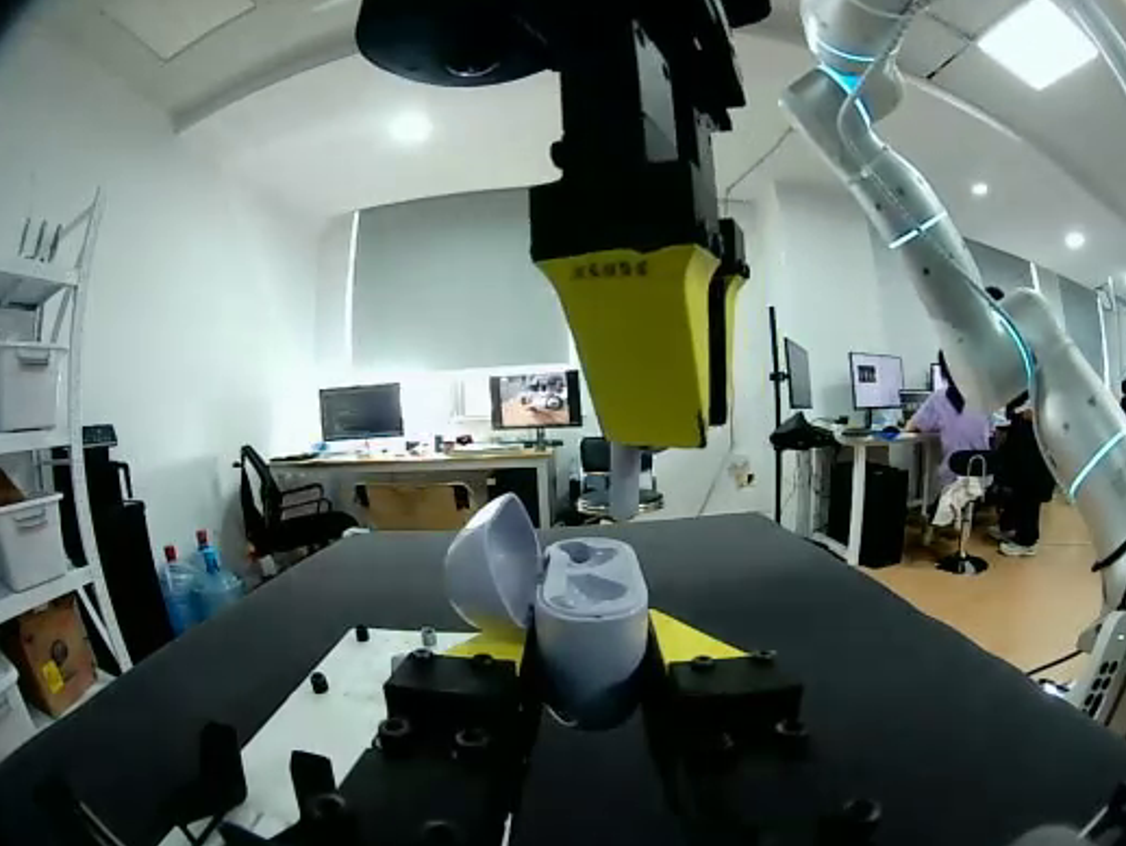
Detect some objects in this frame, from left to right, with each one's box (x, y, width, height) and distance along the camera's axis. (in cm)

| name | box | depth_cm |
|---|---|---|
| black office chair | [233, 446, 126, 113] | 182.3 |
| wooden desk | [270, 448, 286, 80] | 234.1 |
| computer monitor | [320, 383, 84, 58] | 258.2 |
| computer monitor | [489, 370, 94, 61] | 263.2 |
| black office chair | [576, 437, 87, 85] | 187.3 |
| computer monitor | [785, 339, 28, 72] | 220.4 |
| wooden desk | [804, 420, 135, 145] | 198.8 |
| black computer tower | [826, 463, 83, 105] | 205.1 |
| computer monitor | [850, 352, 54, 57] | 234.9 |

